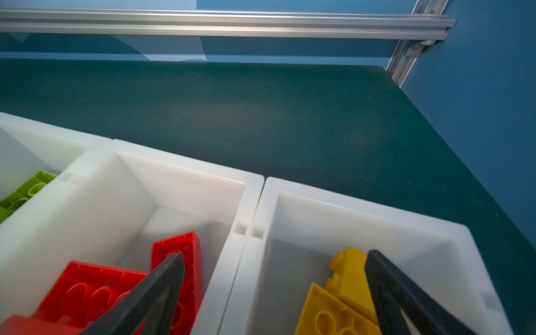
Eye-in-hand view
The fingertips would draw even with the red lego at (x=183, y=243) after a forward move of 1.7 in.
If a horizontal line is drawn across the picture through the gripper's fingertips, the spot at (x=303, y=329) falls below it.
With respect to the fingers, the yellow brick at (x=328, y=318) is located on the right.
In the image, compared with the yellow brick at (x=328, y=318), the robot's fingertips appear higher.
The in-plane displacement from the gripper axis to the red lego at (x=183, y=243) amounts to 2.6 in left and 1.5 in down.
